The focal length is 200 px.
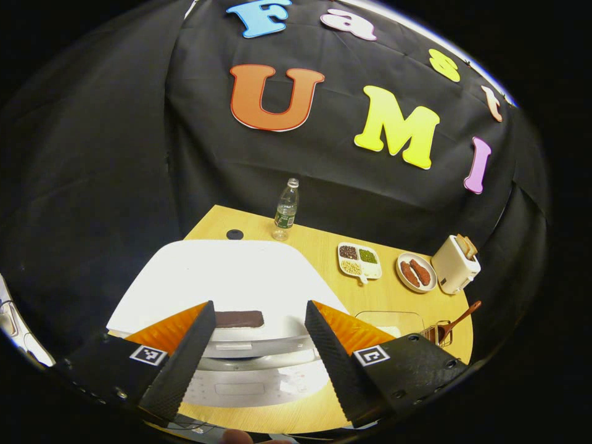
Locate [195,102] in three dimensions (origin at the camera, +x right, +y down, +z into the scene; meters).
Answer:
(-0.316, -0.467, 0.482)

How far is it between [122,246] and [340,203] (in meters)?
0.839

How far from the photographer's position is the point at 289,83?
0.481 m

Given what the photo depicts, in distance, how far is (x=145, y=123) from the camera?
0.419 metres

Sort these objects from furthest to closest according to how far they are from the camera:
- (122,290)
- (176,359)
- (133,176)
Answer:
1. (122,290)
2. (133,176)
3. (176,359)

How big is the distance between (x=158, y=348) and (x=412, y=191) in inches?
32.14

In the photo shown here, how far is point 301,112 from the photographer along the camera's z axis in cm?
53.7

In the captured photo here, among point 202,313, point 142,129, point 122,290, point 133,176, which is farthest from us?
point 122,290

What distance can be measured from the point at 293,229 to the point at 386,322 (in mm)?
440

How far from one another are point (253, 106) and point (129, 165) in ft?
1.526

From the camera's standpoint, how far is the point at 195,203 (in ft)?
2.349

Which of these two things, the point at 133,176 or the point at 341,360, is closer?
the point at 341,360

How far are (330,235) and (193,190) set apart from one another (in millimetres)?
551

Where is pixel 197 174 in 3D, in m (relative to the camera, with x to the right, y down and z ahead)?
(-0.367, -0.208, 0.653)

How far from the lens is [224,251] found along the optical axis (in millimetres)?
304

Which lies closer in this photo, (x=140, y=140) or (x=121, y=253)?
(x=140, y=140)

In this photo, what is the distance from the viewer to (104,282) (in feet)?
1.474

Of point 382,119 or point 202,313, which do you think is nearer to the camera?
point 202,313

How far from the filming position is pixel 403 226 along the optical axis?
2.449 feet

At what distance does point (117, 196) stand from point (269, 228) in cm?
54.1

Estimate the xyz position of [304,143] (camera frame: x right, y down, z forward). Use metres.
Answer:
(0.034, -0.287, 0.590)

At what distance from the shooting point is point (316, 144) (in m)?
0.591

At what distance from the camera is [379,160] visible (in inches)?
23.85
